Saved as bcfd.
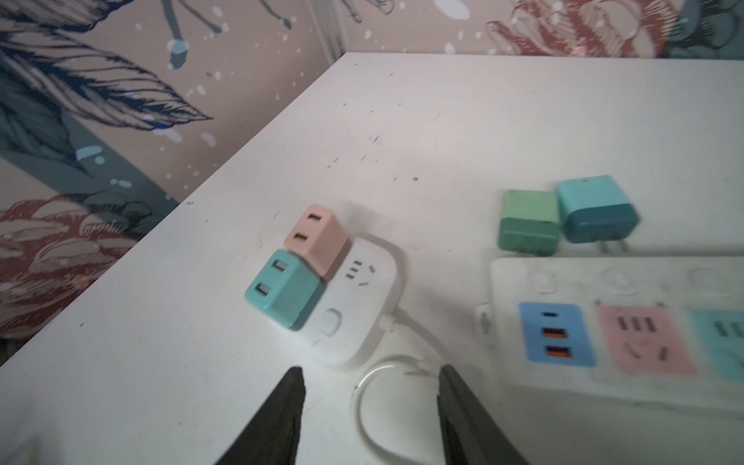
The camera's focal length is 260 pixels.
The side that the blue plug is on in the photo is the right.
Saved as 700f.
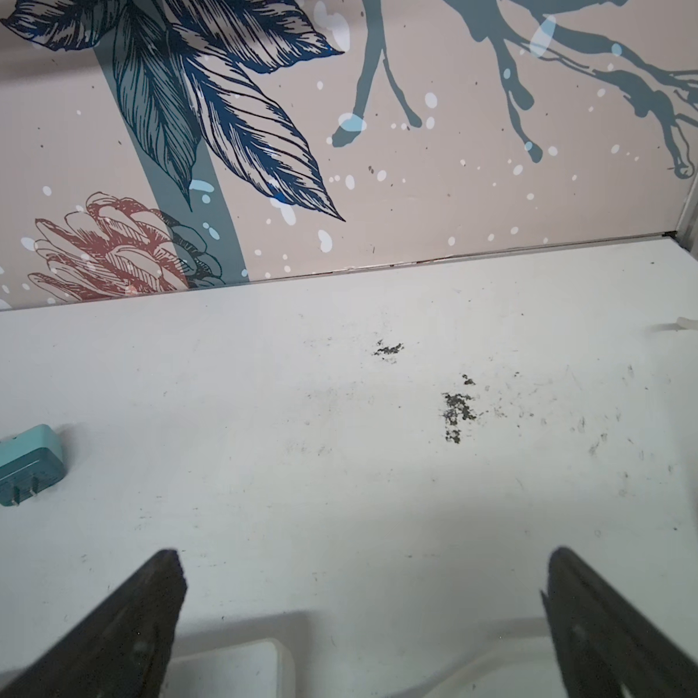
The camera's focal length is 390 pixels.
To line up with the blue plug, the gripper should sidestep left.
